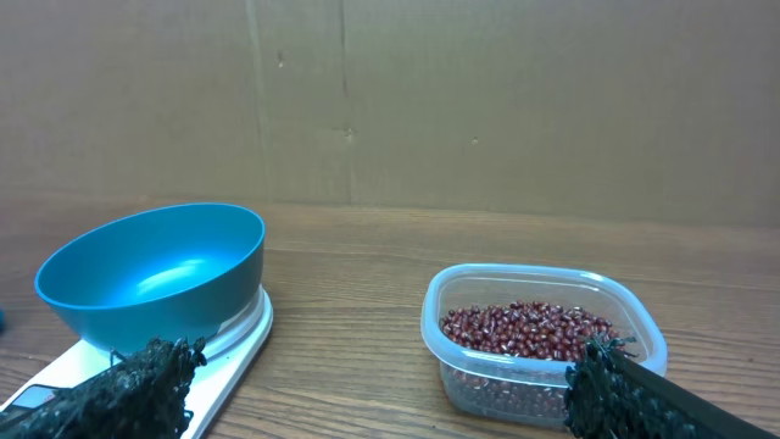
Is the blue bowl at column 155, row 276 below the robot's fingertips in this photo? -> No.
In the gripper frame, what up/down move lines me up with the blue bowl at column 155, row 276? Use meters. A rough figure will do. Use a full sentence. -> In the gripper's own frame, the vertical correction needed to align with the blue bowl at column 155, row 276 is 0.14 m down.
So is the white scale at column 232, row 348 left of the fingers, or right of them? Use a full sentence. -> From the hand's current position, the white scale is to the left.
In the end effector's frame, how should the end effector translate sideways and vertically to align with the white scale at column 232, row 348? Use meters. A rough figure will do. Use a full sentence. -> To line the gripper up with the white scale at column 232, row 348 in its own frame, it should move 0.13 m left and 0.16 m down.
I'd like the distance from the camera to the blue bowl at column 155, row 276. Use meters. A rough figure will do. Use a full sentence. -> In camera coordinates, the blue bowl has a depth of 0.38 m.
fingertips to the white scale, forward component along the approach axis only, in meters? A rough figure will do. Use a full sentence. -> Only counting the approach direction, the white scale is forward of the fingertip plane by 0.18 m.
